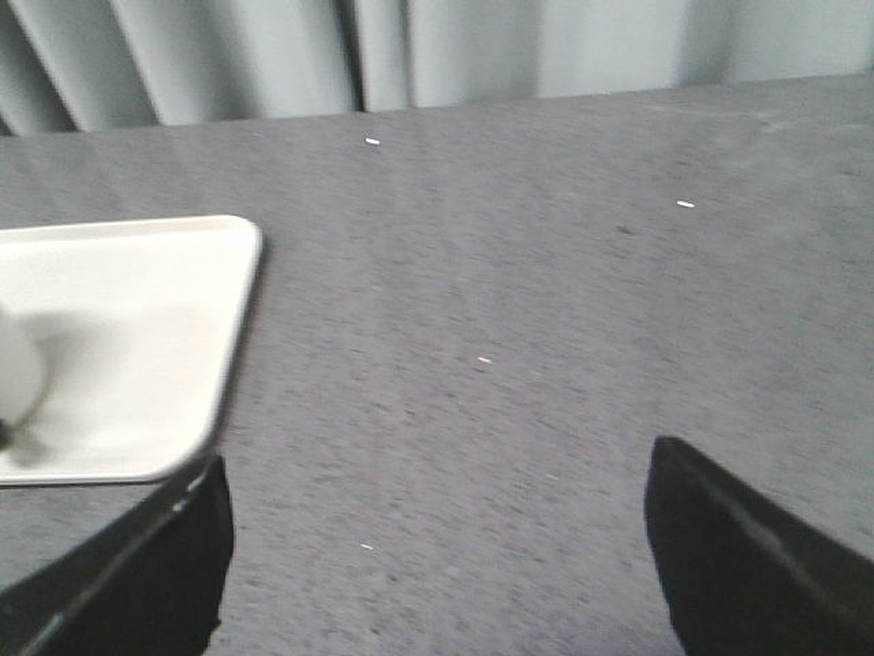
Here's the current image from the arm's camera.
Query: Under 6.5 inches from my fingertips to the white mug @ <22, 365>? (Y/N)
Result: N
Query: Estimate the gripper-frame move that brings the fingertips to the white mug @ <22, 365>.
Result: 9.6 inches to the left / 3.8 inches down / 10.5 inches forward
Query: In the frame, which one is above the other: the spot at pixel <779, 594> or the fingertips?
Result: the fingertips
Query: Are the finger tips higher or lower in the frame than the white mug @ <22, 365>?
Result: lower
